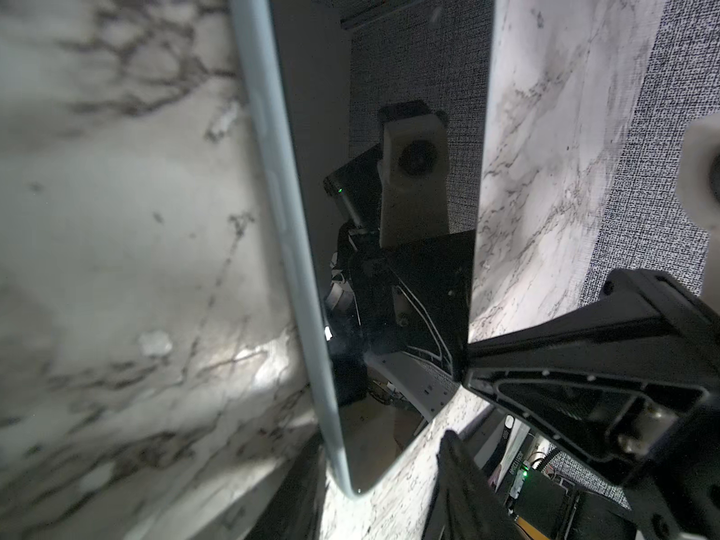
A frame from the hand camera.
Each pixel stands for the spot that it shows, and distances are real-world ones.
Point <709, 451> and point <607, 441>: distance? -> Approximately 3.0 centimeters.
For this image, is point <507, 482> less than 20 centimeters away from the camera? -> No
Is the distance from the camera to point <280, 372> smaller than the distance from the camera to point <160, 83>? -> No
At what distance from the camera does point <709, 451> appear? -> Roughly 9.7 centimeters.
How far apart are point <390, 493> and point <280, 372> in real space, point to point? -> Close to 10.7 centimeters.
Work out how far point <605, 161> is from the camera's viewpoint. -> 35.3 centimeters or so.
